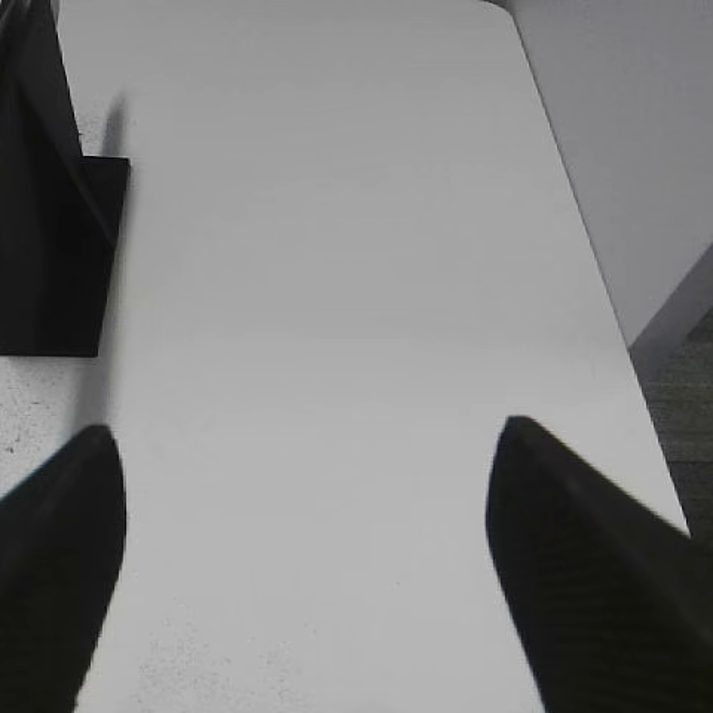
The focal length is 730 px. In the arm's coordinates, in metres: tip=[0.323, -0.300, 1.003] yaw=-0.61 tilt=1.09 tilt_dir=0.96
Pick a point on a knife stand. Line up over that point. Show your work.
Knife stand: pixel (27, 223)
Spot straight below the gripper: below the picture
Gap right in the picture ~ -0.139 m
Gap up in the picture ~ 0.218 m
Picture right, in the arm's axes = (cos(yaw), sin(yaw)) = (cos(-0.61), sin(-0.61)) = (0.820, -0.573)
Picture up, in the arm's axes = (-sin(yaw), cos(yaw)) = (0.573, 0.820)
Move = gap right * picture right + gap up * picture up = -0.139 * (0.820, -0.573) + 0.218 * (0.573, 0.820) = (0.011, 0.258) m
Goal = tip + move = (0.323, -0.300) + (0.011, 0.258) = (0.334, -0.042) m
Distance to move = sqrt(0.011**2 + 0.258**2) = 0.258 m
Lined up before moving (within 0.02 m)? 0.258 >= 0.02, so no
